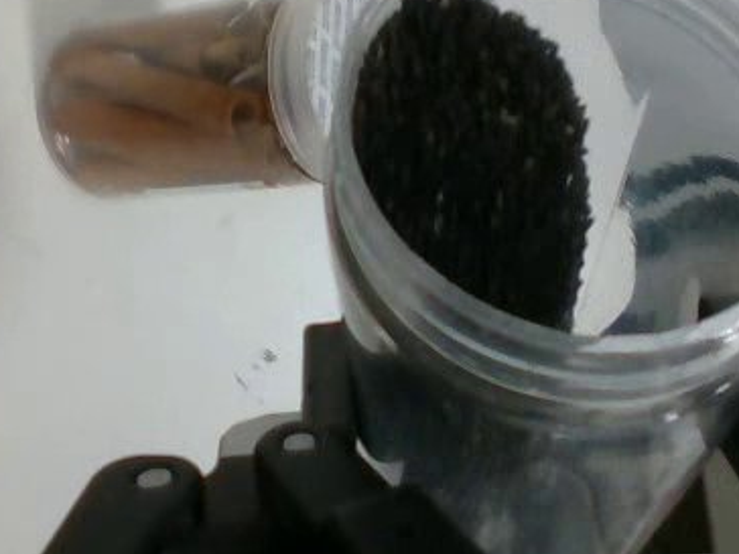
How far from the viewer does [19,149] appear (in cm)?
40.6

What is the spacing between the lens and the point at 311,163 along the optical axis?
363 millimetres

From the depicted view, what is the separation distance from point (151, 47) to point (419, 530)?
30.1cm

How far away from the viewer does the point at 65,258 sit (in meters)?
0.422

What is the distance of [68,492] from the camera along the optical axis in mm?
422

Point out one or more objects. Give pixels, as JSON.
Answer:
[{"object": "clear jar", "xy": [581, 179]}]

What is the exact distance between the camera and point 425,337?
153 millimetres

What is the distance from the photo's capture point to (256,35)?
14.15 inches

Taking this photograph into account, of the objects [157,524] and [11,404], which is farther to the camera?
[11,404]

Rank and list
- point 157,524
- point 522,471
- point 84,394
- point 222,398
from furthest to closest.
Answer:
point 222,398, point 84,394, point 522,471, point 157,524

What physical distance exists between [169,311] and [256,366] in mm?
55

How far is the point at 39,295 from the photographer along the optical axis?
0.413m

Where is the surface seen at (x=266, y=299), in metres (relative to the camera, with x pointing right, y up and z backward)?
(-0.043, -0.009, -0.511)

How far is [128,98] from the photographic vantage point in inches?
15.39

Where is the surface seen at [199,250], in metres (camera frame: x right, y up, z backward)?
(-0.066, 0.010, -0.478)

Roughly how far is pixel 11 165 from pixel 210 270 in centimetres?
10.3

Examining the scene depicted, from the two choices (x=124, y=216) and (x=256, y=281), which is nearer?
(x=124, y=216)

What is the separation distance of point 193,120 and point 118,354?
0.106 meters
